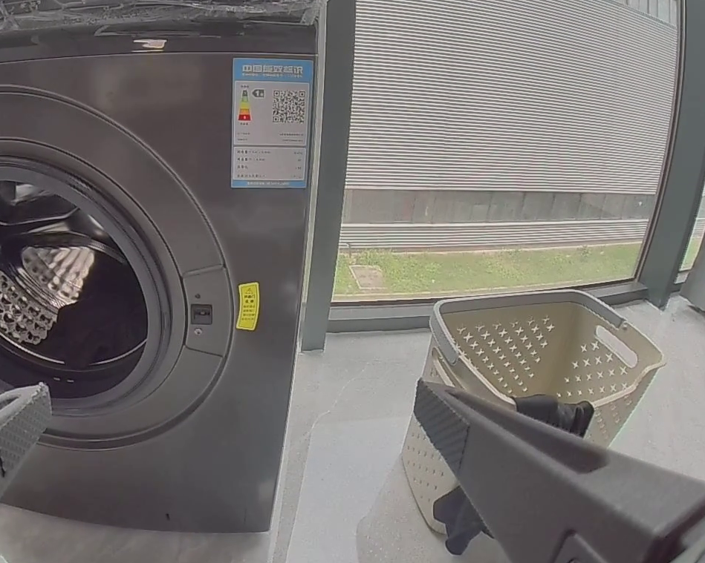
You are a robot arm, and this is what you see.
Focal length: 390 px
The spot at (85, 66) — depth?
Relative to the camera, the spot at (85, 66) sits at a depth of 22.1 cm.

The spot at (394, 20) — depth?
Relative to the camera, the spot at (394, 20) sits at a depth of 80.5 cm.

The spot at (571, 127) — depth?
Relative to the camera, the spot at (571, 127) sits at a depth of 111.8 cm.

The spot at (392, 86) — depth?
Relative to the camera, the spot at (392, 86) sits at a depth of 88.8 cm.

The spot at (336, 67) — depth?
Relative to the camera, the spot at (336, 67) sits at a depth of 74.7 cm.

